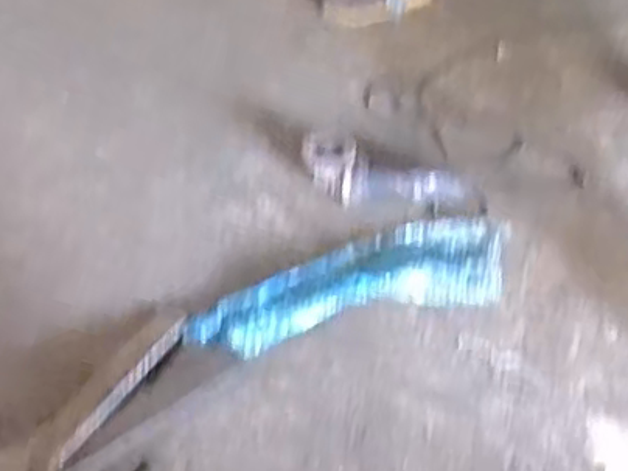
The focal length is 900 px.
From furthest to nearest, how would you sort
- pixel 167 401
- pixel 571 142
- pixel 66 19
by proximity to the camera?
1. pixel 66 19
2. pixel 571 142
3. pixel 167 401

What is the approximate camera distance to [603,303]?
141.3 centimetres

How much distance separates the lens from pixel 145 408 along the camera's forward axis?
1228 millimetres

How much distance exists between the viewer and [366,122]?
5.759 ft

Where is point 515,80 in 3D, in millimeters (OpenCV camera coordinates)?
(410, -315, 1843)

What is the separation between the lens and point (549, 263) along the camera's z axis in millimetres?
1454

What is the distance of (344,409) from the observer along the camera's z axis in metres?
1.26

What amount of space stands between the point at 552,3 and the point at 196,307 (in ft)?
4.01

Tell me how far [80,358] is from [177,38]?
0.84 m

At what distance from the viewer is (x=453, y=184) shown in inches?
59.94

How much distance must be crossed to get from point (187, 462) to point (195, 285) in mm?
332

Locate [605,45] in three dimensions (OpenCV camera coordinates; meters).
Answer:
(0.632, -0.410, 1.957)

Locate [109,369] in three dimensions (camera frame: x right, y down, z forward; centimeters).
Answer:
(-28.5, 18.7, 127.1)

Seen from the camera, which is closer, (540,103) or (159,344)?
(159,344)

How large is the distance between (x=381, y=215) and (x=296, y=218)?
0.14 m

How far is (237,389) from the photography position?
127.4 cm

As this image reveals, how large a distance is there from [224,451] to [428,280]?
425 mm

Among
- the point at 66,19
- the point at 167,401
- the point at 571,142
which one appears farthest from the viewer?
the point at 66,19

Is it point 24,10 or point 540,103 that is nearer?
point 540,103

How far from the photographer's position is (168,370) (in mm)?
1278

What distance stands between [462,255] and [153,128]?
0.63 meters

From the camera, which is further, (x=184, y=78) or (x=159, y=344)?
(x=184, y=78)

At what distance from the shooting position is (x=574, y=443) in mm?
1230
